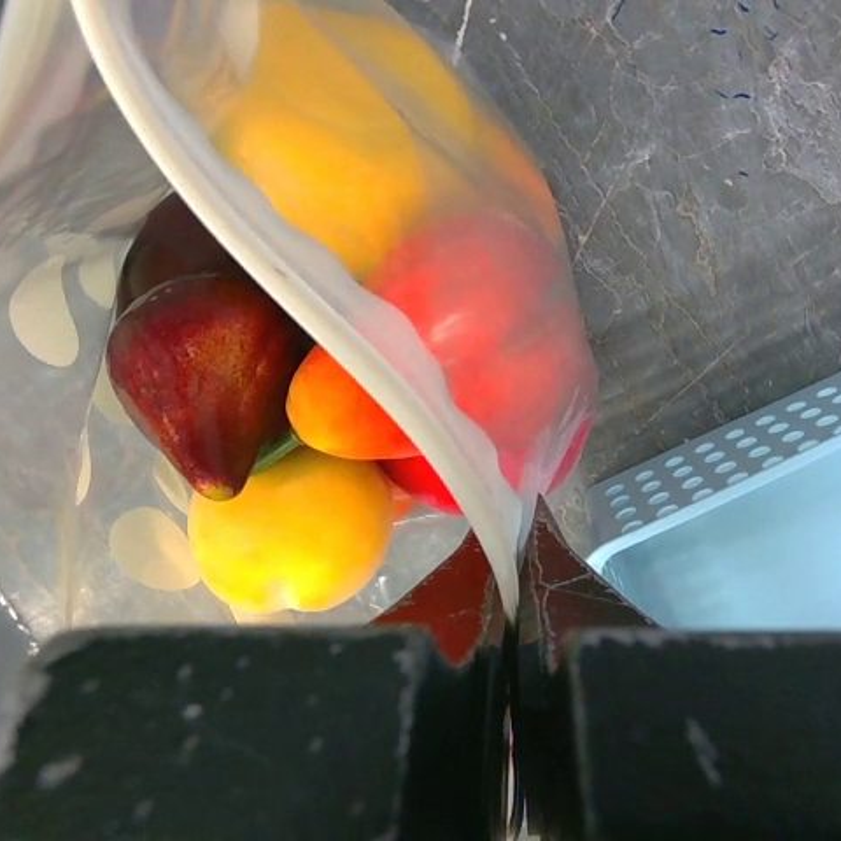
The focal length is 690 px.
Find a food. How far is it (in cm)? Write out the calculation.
Location: (300, 542)
Opposite edges: (206, 579), (391, 492)
Size in the image = sqrt((391 - 206)^2 + (579 - 492)^2) = 204 px
Actual size: about 5.8 cm
Distance = focal length * actual size / size in the image = 690 * 5.8 / 204 = 19.6 cm
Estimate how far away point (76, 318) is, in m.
0.30
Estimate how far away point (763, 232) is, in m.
0.31
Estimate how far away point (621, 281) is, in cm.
31.0
